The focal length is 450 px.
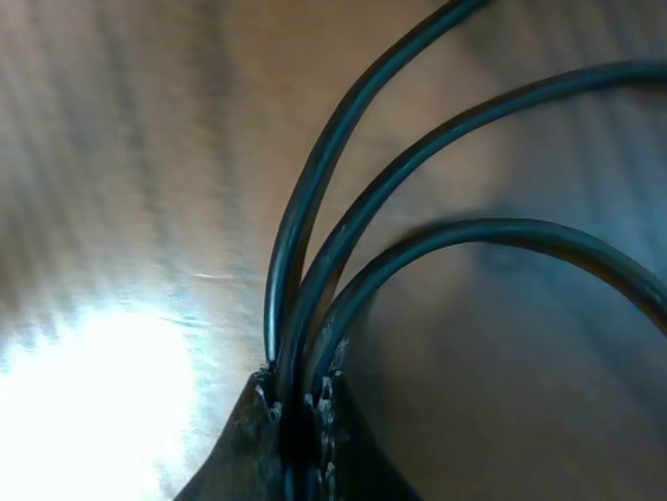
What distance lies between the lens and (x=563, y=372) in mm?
103

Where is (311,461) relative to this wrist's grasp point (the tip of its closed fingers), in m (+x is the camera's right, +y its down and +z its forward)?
(0.005, 0.011, 0.003)

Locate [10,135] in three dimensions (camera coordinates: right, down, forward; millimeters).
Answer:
(-74, -26, 95)

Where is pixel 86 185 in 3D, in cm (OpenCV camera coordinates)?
(-5.6, -1.5, 9.6)

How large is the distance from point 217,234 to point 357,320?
36mm

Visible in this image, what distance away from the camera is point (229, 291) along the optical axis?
0.099m

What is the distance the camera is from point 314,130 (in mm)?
101

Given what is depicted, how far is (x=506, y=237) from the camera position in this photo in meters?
0.102

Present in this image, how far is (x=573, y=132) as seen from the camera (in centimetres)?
10.5

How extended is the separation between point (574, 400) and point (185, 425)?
86 millimetres

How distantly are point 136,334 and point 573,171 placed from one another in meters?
0.103

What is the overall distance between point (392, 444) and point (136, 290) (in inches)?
2.61

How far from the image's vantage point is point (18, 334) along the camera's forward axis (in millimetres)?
95

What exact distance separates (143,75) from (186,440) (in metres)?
0.083

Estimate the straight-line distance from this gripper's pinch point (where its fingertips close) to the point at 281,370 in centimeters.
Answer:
0.9

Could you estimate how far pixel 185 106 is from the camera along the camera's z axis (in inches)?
3.88

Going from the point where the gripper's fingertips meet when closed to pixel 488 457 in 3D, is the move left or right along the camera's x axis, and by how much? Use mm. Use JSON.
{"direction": "right", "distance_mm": 44}

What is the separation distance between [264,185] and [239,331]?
3.3 cm

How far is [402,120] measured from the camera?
0.102 meters

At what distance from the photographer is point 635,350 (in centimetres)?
10.5

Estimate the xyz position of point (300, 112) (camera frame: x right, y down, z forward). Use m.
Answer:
(-0.008, -0.031, 0.100)
